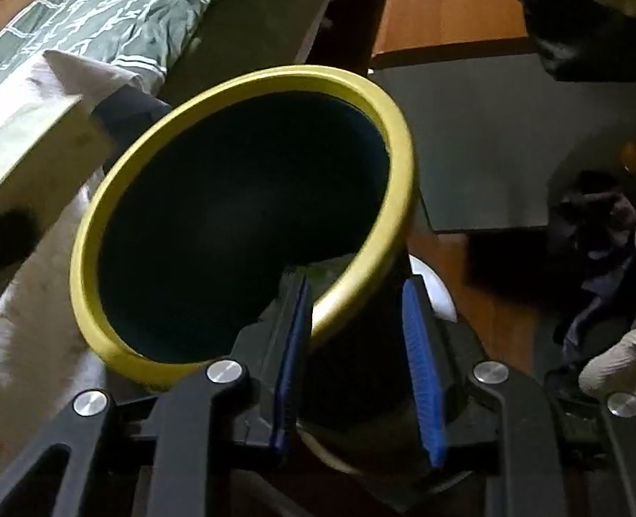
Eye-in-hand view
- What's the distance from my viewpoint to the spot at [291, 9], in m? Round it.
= 1.17
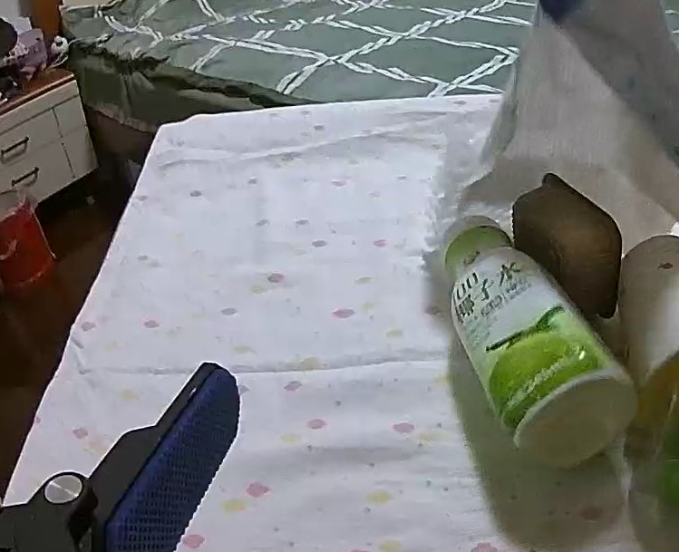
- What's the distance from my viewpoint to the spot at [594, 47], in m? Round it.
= 0.24
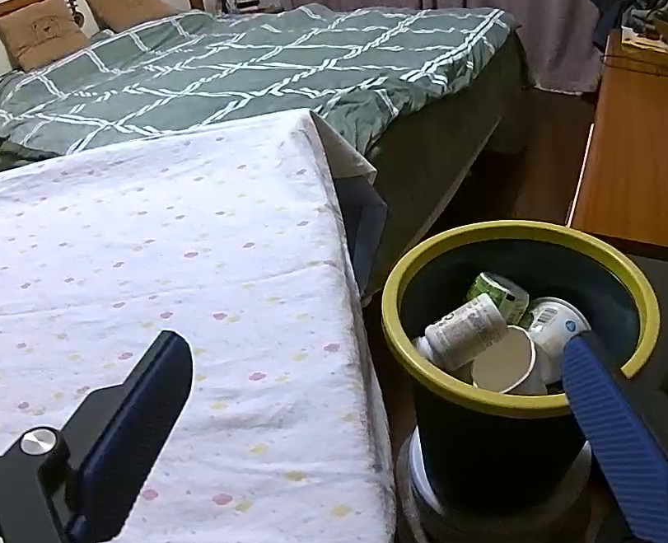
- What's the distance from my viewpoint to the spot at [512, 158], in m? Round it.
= 2.18
